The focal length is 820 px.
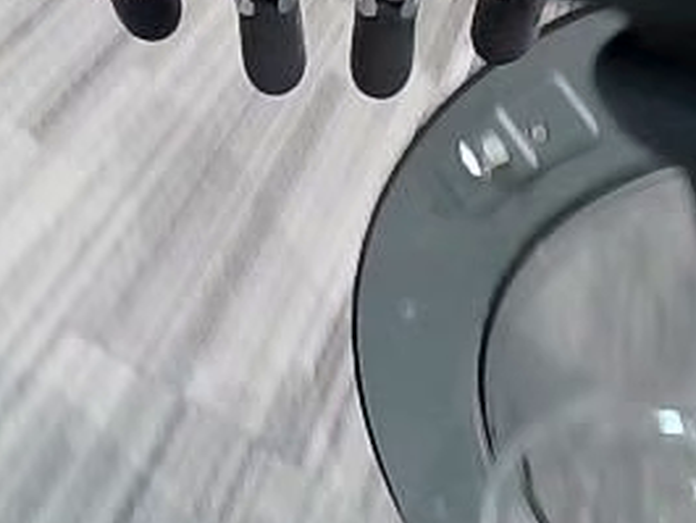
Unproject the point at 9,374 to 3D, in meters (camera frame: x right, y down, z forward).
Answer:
(-0.216, 0.071, 0.530)

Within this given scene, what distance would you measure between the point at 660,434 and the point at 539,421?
0.157ft

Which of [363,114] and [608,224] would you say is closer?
[608,224]

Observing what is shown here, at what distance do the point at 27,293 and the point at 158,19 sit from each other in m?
0.425

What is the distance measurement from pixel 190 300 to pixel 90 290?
7.5 centimetres

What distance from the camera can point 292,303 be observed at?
26.41 inches

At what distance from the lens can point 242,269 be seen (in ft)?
2.144

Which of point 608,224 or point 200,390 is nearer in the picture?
point 608,224

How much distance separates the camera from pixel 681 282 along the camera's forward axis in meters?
0.293

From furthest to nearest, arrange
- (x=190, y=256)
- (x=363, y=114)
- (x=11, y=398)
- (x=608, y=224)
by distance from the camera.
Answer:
(x=363, y=114)
(x=190, y=256)
(x=11, y=398)
(x=608, y=224)

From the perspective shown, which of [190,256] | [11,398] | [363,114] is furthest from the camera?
[363,114]

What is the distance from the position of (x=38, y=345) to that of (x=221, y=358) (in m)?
0.132

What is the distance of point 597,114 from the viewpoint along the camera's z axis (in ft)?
0.962

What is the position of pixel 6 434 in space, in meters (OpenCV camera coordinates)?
(-0.211, 0.106, 0.519)

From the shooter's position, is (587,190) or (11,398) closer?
(587,190)

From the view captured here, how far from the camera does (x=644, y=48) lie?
0.069 metres

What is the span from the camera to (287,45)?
18.4 centimetres

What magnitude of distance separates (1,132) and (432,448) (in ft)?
1.274

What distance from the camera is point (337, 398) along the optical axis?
0.662m

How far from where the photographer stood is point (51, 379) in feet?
1.782

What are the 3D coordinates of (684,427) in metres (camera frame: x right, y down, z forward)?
(0.123, 0.060, 0.309)

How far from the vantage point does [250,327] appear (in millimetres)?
640

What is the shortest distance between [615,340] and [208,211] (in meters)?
0.408
